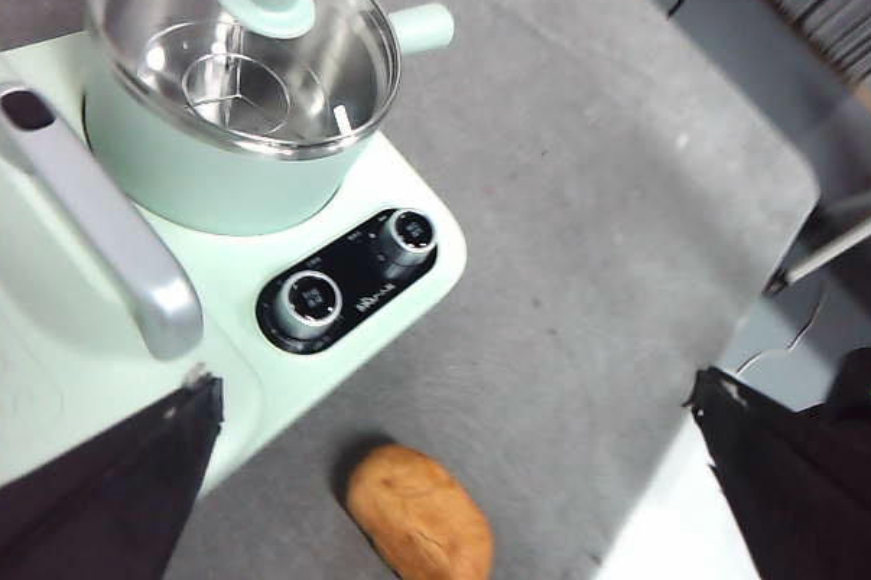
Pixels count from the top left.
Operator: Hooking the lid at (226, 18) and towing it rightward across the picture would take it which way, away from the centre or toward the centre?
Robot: toward the centre
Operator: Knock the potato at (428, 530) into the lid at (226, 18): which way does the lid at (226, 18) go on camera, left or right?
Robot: left
